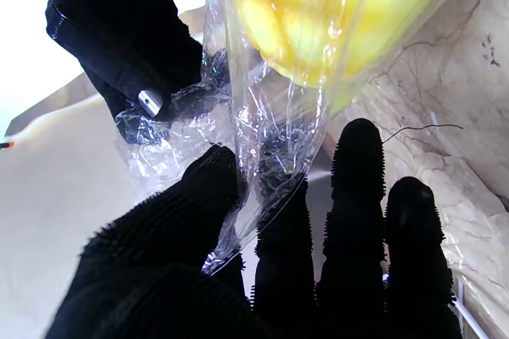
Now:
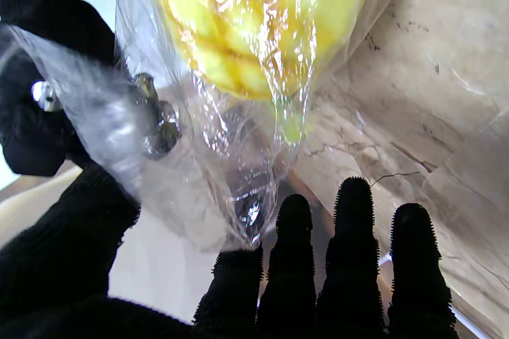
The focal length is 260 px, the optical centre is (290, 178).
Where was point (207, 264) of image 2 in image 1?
hidden
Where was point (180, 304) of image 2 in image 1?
hidden
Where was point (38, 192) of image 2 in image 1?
[74, 112]
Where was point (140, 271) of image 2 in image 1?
hidden
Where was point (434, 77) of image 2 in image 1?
out of view
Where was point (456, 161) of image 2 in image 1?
out of view
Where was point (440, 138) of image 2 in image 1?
out of view
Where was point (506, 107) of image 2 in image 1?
out of view
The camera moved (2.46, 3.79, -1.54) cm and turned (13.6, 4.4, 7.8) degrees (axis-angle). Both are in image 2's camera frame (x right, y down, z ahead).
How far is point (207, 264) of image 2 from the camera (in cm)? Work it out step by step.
Same point in image 1: hidden, so can't triangulate
Estimated depth ≈ 55.2 cm
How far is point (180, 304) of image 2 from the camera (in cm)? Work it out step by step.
Same point in image 1: hidden, so can't triangulate
Estimated depth ≈ 51.1 cm
